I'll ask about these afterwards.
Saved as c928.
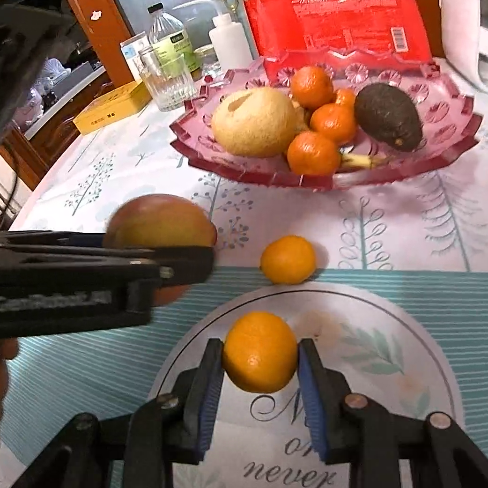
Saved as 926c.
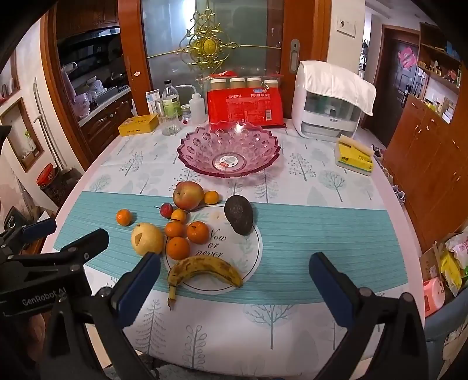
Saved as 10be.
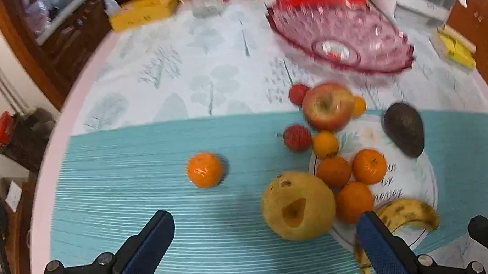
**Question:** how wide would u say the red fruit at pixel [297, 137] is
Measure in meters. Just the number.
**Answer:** 0.032

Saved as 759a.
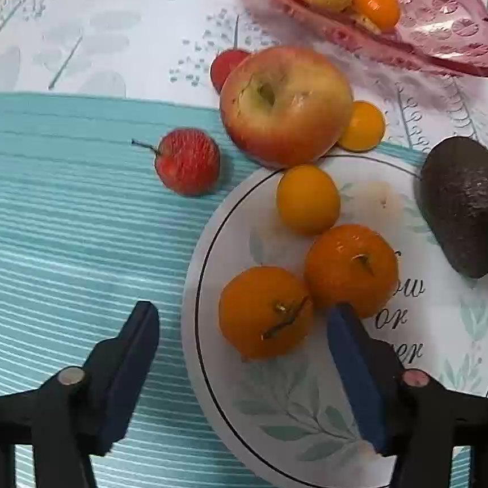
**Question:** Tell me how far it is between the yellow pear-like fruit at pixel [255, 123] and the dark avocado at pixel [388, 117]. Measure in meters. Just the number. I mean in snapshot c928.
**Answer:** 0.110

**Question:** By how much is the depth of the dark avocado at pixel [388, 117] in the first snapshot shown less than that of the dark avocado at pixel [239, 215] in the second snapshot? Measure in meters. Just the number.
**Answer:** 0.153

